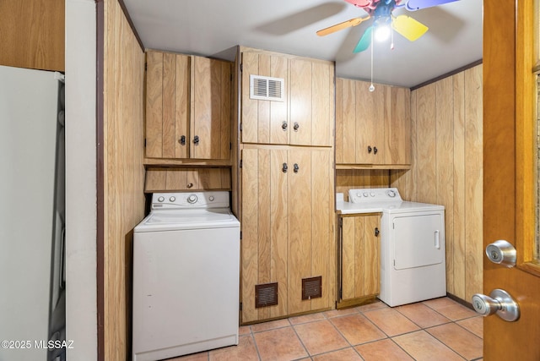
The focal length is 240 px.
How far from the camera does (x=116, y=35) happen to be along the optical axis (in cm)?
132

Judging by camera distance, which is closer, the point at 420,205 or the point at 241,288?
the point at 241,288

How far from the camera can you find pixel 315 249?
2184 mm

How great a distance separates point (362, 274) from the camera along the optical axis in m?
2.33

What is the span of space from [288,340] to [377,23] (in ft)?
7.58

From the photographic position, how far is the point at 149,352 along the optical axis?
1646 mm

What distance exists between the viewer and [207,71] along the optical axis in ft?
7.04

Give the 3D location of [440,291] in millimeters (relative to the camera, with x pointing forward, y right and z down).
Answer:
(2490, 1776, 1155)

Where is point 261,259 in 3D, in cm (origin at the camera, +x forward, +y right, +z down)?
(204, -7, 67)

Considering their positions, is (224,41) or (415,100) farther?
(415,100)

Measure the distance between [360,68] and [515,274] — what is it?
2338 millimetres

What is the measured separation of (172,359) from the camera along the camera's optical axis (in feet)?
5.50

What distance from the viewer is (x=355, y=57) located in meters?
2.20

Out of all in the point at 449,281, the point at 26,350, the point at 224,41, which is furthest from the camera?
the point at 449,281

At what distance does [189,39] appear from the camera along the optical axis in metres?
1.90

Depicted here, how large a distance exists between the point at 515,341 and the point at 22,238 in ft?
6.03

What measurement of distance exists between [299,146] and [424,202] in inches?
67.8

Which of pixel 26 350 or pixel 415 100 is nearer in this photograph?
pixel 26 350

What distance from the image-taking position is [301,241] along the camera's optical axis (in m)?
2.15

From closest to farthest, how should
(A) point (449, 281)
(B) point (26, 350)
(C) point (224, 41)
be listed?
(B) point (26, 350) → (C) point (224, 41) → (A) point (449, 281)

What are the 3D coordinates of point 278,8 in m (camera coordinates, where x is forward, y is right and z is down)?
(1.55, 0.05, -1.12)

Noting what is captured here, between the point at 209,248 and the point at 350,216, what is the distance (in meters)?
1.35

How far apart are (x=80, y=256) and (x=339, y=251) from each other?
77.7 inches
